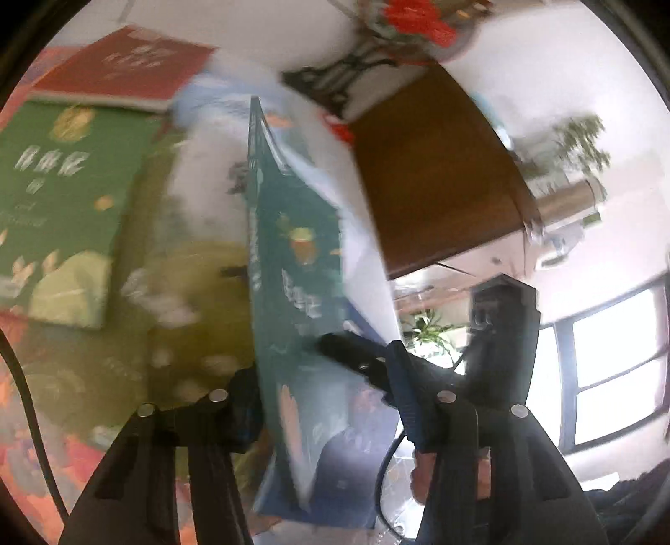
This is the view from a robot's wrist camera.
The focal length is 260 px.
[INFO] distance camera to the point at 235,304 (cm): 15.5
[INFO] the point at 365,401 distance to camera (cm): 24.1
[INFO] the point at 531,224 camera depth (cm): 26.0
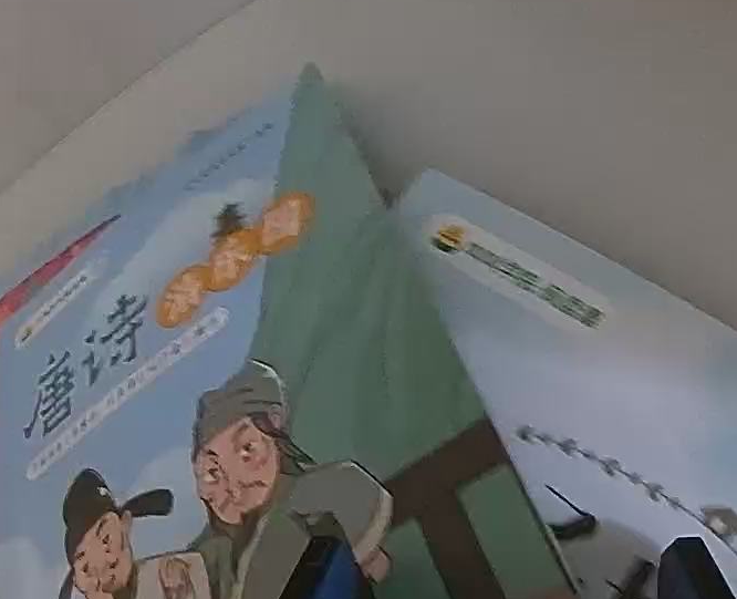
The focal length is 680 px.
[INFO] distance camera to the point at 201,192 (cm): 21.6
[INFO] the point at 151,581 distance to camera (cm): 15.2
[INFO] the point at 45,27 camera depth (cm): 33.2
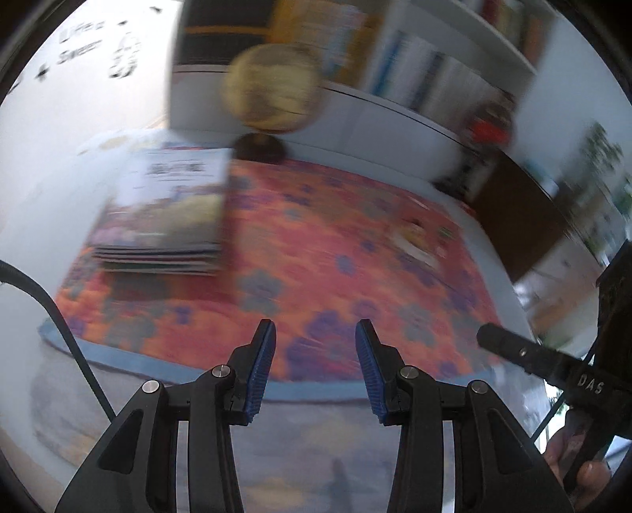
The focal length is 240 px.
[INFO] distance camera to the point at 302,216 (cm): 38.6
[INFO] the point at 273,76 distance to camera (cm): 31.1
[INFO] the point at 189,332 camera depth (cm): 22.3
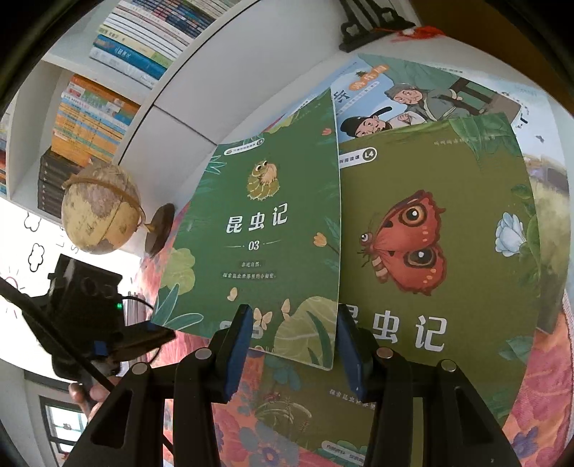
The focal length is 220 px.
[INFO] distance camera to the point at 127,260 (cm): 66.5
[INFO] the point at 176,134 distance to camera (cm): 35.9
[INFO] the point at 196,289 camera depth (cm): 16.0
